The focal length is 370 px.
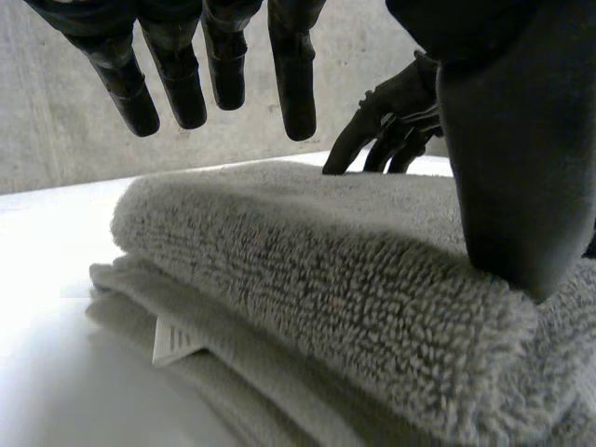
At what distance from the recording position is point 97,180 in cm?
59.0

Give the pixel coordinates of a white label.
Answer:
(178, 340)

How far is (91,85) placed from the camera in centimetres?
55.6

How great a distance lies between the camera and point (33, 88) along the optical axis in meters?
0.511

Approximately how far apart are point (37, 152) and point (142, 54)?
22.3 cm

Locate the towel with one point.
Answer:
[307, 270]

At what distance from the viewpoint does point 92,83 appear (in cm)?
55.6

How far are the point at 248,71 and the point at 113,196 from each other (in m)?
0.375

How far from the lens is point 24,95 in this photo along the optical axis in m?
0.506

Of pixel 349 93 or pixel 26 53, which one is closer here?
pixel 26 53

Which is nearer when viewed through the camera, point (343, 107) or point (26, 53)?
point (26, 53)

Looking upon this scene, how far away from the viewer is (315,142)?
0.888 m

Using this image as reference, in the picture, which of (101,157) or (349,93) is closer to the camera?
(101,157)

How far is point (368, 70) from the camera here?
3.062ft

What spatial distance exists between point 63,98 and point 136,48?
0.455 ft

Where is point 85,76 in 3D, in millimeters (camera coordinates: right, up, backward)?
(-323, 227, -548)

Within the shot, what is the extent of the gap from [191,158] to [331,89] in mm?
395

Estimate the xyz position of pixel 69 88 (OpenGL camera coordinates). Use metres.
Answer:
(-0.341, 0.205, -0.538)

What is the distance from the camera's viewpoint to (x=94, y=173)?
58.5 centimetres
